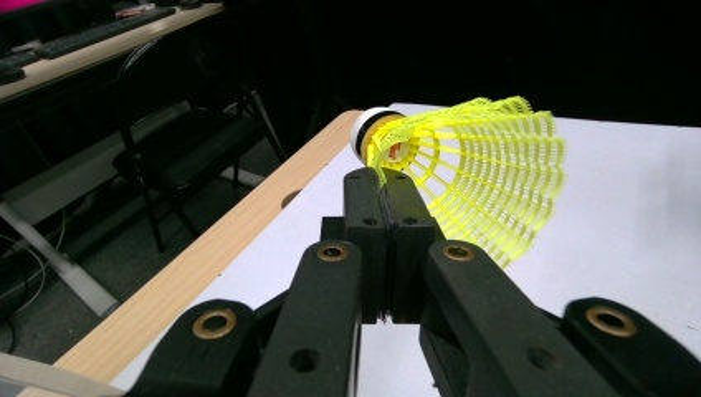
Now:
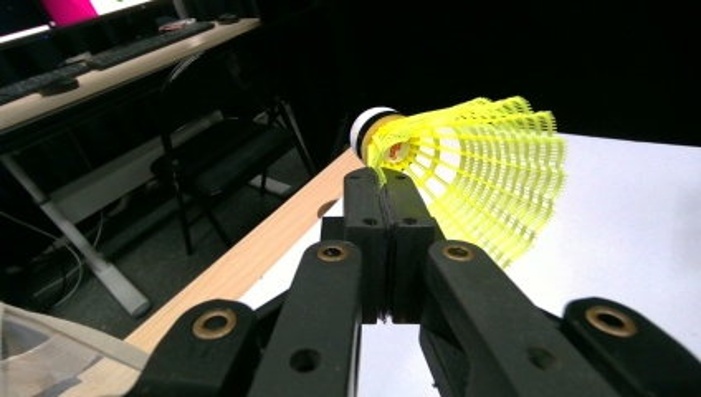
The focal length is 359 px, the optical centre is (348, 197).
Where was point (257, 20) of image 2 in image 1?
[219, 5]
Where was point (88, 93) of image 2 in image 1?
[34, 84]
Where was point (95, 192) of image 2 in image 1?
[54, 191]
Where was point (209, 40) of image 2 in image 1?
[170, 25]
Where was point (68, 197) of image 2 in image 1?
[24, 197]
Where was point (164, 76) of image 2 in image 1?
[119, 64]
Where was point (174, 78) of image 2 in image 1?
[129, 66]
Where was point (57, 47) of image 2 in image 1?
[3, 35]
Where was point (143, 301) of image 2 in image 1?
[112, 302]
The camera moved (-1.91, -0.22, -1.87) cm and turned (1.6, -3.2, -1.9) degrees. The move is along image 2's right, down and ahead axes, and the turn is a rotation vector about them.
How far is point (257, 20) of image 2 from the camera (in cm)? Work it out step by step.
Same point in image 1: (219, 5)
Lens distortion: small
Corrected for the turn = (219, 5) rotated by (-1.6, 3.2, 1.9) degrees = (249, 17)
Shift in x = 249 − 257 = -8 px, too small to triangulate
Depth by eye ≈ 122.6 cm
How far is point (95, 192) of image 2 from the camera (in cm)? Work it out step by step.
Same point in image 1: (54, 191)
Lens distortion: small
Corrected for the turn = (54, 191) rotated by (-1.6, 3.2, 1.9) degrees = (86, 192)
Shift in x = 86 − 95 = -9 px, too small to triangulate
Depth by eye ≈ 140.8 cm
